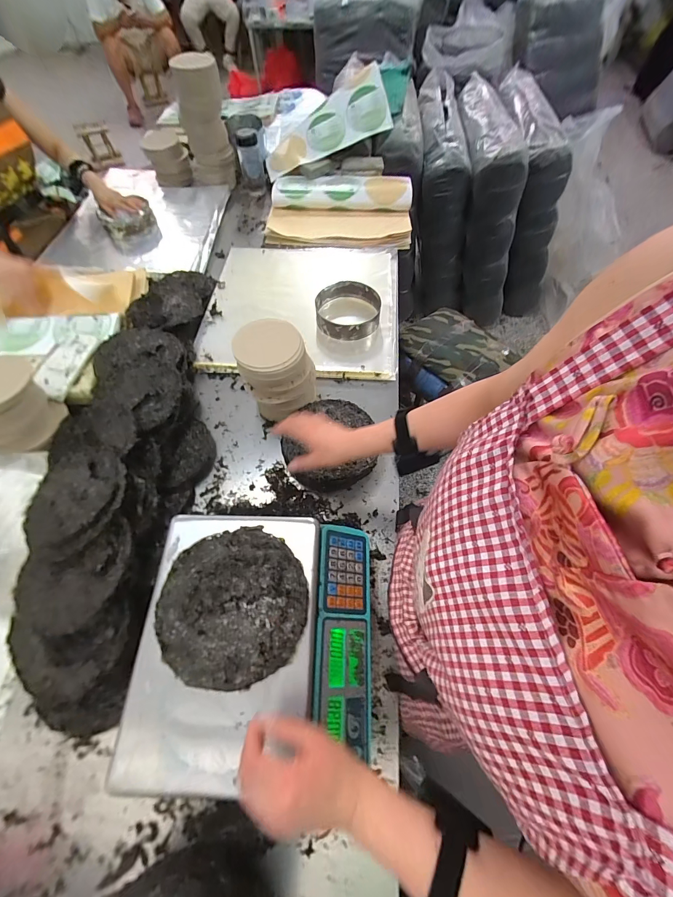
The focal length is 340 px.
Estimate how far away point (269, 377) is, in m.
0.693
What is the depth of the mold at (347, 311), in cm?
93.9
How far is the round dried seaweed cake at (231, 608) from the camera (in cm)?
46.5
